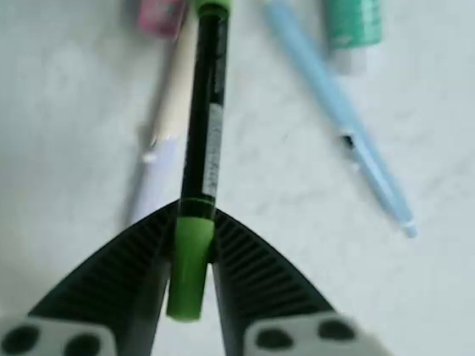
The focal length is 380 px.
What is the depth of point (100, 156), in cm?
19.0
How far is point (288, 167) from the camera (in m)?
0.19
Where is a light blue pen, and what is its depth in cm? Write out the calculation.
Location: (339, 114)
Edge pixels: (333, 123), (355, 109)
Apparent size = √((355 − 333)² + (123 − 109)²) = 26 px
Actual size ≈ 1.2 cm
Distance = focal length × actual size ÷ apparent size = 380 × 1.2 ÷ 26 = 17.5 cm
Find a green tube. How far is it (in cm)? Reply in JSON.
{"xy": [350, 2], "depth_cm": 15.5}
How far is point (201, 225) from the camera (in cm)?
11.1
